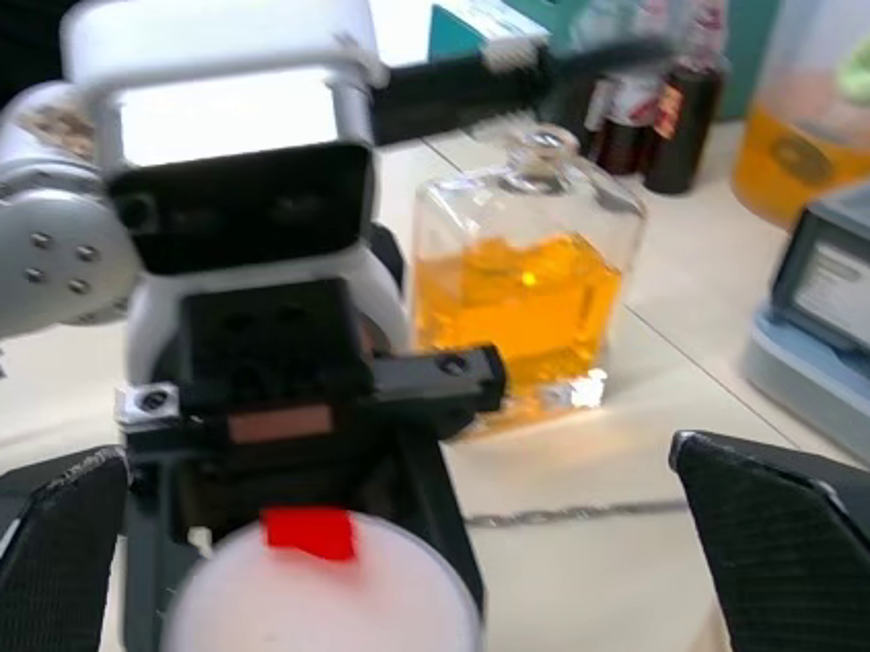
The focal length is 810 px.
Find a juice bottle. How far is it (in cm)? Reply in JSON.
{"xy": [527, 241], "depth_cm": 35.3}
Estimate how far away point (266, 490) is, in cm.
16.7
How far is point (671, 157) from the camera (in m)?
0.577
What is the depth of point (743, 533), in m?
0.087
